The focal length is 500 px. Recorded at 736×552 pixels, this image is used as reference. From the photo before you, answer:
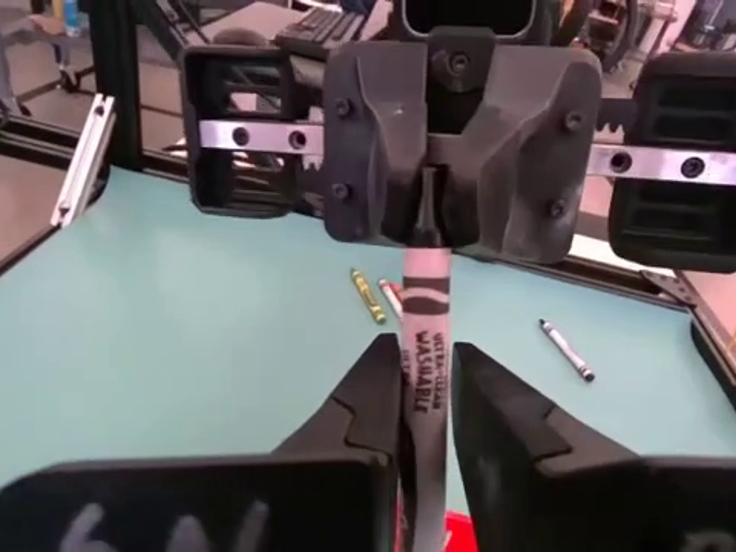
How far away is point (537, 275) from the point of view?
2.116 feet

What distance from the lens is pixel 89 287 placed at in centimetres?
45.8

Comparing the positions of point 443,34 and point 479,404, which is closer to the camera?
point 479,404

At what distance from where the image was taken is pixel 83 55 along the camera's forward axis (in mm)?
2709

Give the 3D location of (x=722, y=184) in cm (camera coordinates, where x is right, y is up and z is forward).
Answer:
(11.7, 3.0, 15.9)

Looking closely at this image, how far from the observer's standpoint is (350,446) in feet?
0.20

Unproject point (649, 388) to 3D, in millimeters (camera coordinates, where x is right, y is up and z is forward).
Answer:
(296, -119, 511)

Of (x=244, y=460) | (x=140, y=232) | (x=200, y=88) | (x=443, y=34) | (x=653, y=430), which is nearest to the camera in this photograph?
(x=244, y=460)

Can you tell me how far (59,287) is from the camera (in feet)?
1.48

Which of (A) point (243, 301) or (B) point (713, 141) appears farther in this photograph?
(A) point (243, 301)

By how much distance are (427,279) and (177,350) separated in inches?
14.72

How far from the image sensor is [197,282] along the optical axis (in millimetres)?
495

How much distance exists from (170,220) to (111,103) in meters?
0.14

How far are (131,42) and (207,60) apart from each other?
43.4 centimetres

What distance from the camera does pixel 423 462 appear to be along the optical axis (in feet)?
0.31

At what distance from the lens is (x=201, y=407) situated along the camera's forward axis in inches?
15.12

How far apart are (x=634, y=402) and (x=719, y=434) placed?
88 mm

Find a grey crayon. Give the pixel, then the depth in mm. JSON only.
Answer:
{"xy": [420, 328], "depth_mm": 96}
